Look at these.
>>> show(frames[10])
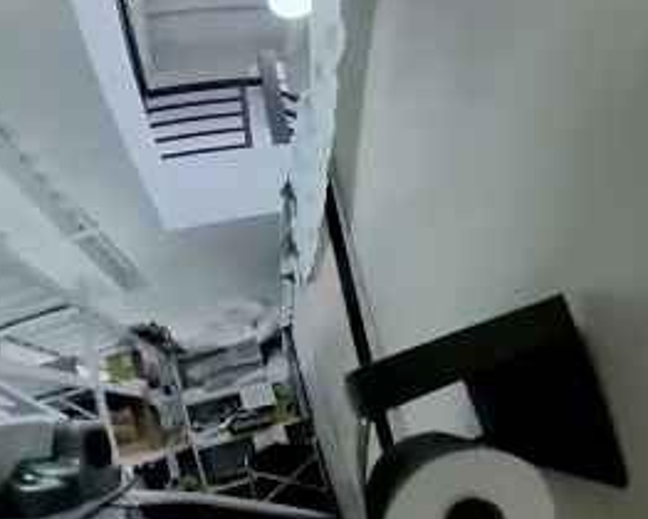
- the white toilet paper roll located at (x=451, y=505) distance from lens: 12.7 cm.
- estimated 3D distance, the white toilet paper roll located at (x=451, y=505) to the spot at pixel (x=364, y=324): 70.5 cm.
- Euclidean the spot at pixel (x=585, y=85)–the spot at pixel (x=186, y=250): 320.1 cm.
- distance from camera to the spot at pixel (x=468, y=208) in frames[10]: 24.2 cm.
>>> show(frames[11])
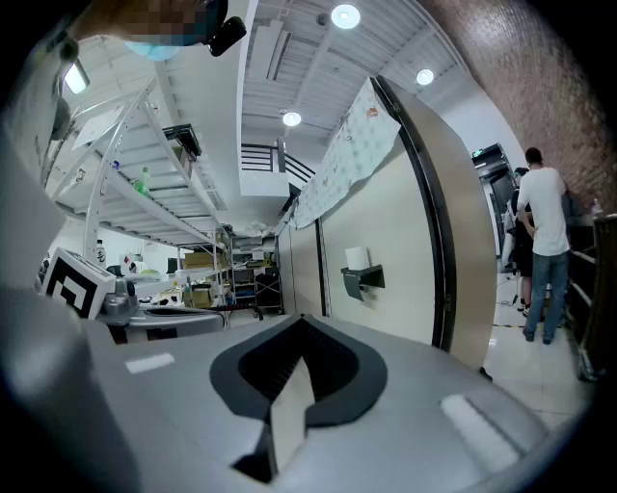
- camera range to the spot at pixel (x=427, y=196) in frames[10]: 32.3 cm.
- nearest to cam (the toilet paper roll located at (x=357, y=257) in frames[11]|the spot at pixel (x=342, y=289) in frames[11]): The toilet paper roll located at (x=357, y=257) in frames[11].
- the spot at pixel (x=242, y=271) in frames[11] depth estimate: 352.4 cm.
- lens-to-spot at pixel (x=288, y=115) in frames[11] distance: 330.3 cm.
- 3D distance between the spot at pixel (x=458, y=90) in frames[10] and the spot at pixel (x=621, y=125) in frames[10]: 13.9 cm.
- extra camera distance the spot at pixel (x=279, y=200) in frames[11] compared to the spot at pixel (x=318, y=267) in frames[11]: 193.0 cm.
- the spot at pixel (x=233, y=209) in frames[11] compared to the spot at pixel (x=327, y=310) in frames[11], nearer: The spot at pixel (x=327, y=310) in frames[11].
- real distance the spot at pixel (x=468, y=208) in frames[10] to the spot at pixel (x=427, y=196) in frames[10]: 8.4 cm.
